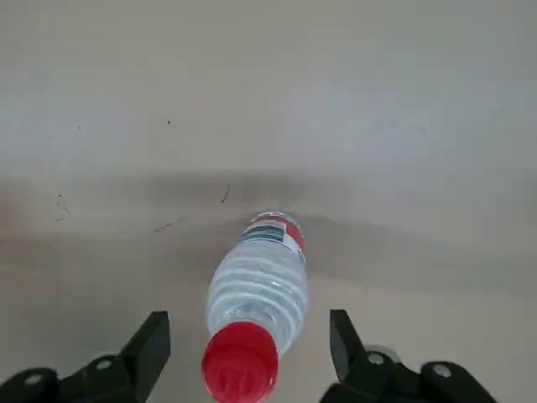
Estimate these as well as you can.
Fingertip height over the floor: 19cm
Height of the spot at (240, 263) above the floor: 15cm
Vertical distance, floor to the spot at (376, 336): 0cm
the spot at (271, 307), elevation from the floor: 18cm
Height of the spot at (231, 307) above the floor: 18cm
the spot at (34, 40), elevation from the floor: 0cm
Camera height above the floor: 33cm
